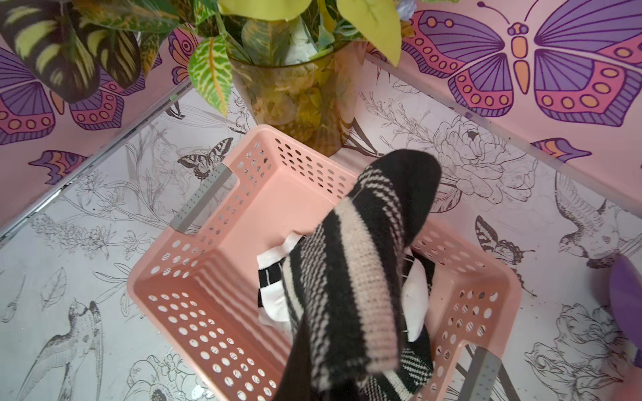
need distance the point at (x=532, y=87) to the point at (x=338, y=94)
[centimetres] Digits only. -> 26.6
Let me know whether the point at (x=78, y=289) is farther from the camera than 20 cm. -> Yes
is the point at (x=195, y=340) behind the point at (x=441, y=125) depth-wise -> No
